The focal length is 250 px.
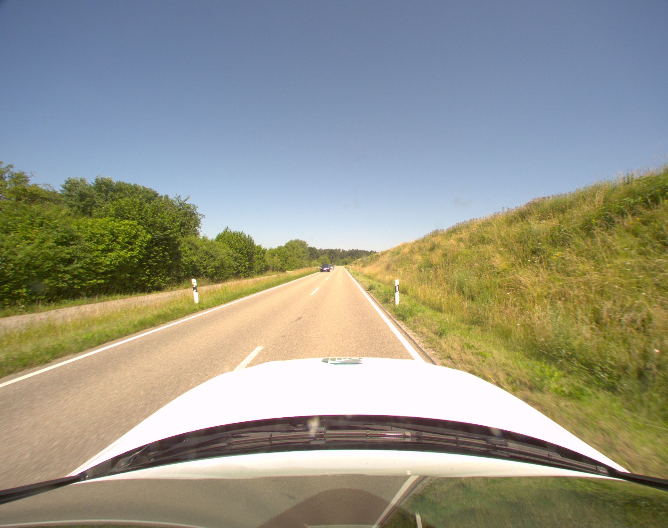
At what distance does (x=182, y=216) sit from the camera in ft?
108

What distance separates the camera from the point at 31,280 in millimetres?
10363

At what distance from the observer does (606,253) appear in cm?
627

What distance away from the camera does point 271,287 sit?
54.4 ft

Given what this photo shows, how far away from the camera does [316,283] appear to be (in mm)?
19457

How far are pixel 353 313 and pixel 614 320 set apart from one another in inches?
212

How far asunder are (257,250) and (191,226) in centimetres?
937

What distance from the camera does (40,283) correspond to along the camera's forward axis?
10768 mm

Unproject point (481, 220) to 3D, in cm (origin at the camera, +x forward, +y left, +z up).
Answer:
(2006, -1144, 335)

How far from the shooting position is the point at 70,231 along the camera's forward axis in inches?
476

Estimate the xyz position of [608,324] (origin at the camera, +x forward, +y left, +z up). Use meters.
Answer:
(3.97, -4.29, -0.98)

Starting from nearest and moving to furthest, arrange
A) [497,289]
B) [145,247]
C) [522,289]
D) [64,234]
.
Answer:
1. [522,289]
2. [497,289]
3. [64,234]
4. [145,247]

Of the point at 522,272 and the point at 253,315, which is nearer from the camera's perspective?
the point at 253,315

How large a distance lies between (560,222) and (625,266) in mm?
4456

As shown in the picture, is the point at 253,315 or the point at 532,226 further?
the point at 532,226

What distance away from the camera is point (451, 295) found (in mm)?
8622

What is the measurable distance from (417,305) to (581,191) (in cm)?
941

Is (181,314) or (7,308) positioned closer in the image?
(181,314)

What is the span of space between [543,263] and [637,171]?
6301 mm

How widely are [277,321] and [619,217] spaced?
438 inches

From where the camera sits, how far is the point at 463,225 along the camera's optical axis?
72.6ft

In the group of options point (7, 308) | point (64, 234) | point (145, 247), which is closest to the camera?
point (7, 308)

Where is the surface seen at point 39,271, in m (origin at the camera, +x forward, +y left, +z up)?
(10.56, 12.62, -0.36)
